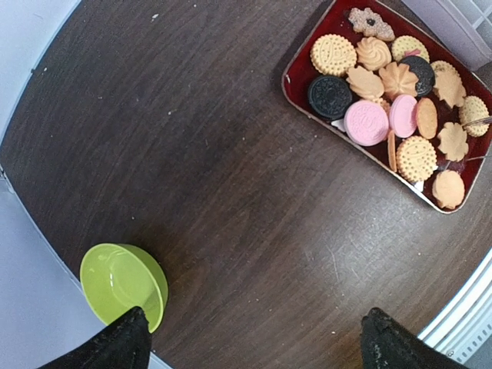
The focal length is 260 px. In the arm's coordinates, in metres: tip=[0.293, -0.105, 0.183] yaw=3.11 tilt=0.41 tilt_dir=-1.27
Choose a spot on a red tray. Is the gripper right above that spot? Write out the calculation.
Red tray: pixel (300, 73)
Where the gripper would land: (278, 236)
Gap right in the image ≈ 0.024 m
Gap up in the image ≈ 0.169 m
Image right, in the arm's axes = (cos(yaw), sin(yaw)) = (cos(3.11), sin(3.11)) = (-1.000, 0.032)
Image up, in the arm's axes = (-sin(yaw), cos(yaw)) = (-0.032, -1.000)
Move = gap right × image right + gap up × image up = 0.024 × (-1.000, 0.032) + 0.169 × (-0.032, -1.000) = (-0.029, -0.168) m
New position = tip + move = (0.293, -0.105) + (-0.029, -0.168) = (0.264, -0.273) m
Length of the move = √((-0.029)² + (-0.168)²) = 0.170 m
Lined up (within 0.02 m)? 0.170 ≥ 0.02, so no
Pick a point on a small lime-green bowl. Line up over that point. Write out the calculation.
Small lime-green bowl: pixel (121, 278)
Where the gripper would land: (278, 236)
Gap right in the image ≈ -0.188 m
Gap up in the image ≈ -0.061 m
Image right, in the arm's axes = (cos(yaw), sin(yaw)) = (cos(3.11), sin(3.11)) = (-1.000, 0.032)
Image up, in the arm's axes = (-sin(yaw), cos(yaw)) = (-0.032, -1.000)
Move = gap right × image right + gap up × image up = -0.188 × (-1.000, 0.032) + (-0.061) × (-0.032, -1.000) = (0.190, 0.055) m
New position = tip + move = (0.293, -0.105) + (0.190, 0.055) = (0.483, -0.050) m
Length of the move = √(0.190² + 0.055²) = 0.198 m
Already lined up (within 0.02 m)? 0.198 ≥ 0.02, so no
